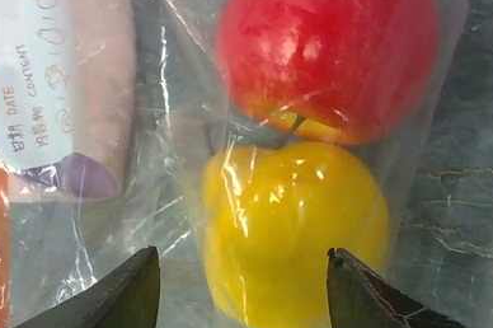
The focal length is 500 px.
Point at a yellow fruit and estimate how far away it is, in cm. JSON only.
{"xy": [294, 202], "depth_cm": 16.6}
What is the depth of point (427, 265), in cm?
20.9
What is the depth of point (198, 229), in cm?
25.2
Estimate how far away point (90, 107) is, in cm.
24.6
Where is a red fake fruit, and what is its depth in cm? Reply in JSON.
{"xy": [328, 34], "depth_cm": 15.1}
